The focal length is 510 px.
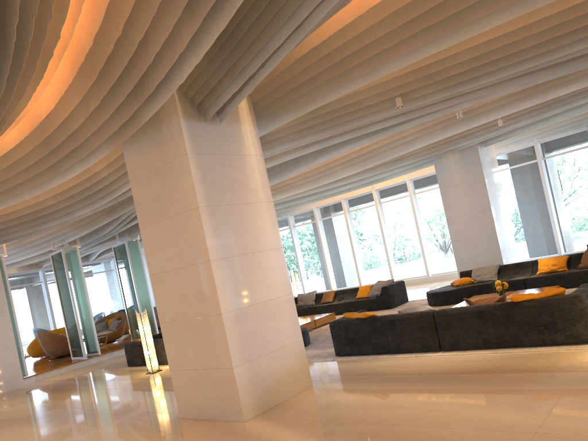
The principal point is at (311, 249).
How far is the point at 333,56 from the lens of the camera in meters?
5.72

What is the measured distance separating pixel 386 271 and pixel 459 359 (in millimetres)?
11741

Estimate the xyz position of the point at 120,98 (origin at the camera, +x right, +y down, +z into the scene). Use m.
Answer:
(-1.99, -1.58, 5.30)

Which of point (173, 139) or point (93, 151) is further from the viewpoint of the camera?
point (93, 151)

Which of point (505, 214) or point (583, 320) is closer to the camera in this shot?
point (583, 320)

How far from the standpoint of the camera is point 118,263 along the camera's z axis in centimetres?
1654

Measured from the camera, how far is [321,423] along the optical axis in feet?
16.9

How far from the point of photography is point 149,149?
246 inches

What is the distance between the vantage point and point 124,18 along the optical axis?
4.08 metres

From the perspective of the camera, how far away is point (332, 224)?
19398 mm

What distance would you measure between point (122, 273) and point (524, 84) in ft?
43.1

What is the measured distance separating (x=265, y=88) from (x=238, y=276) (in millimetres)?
2441

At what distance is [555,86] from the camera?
8.80 m

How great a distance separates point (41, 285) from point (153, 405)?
15896 millimetres

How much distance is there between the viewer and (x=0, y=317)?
498 inches

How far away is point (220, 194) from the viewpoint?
239 inches

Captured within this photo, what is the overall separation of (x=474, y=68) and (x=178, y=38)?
4267 mm

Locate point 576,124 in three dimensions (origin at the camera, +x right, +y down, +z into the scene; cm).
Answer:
(694, -328, 1335)

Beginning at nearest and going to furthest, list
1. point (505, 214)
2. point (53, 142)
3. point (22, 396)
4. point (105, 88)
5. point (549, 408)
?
1. point (549, 408)
2. point (105, 88)
3. point (53, 142)
4. point (22, 396)
5. point (505, 214)

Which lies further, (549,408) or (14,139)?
(14,139)

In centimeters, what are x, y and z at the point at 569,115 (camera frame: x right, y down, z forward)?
(581, -304, 1147)

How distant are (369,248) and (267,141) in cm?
1065

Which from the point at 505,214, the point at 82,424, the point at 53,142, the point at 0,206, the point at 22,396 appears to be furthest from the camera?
the point at 505,214
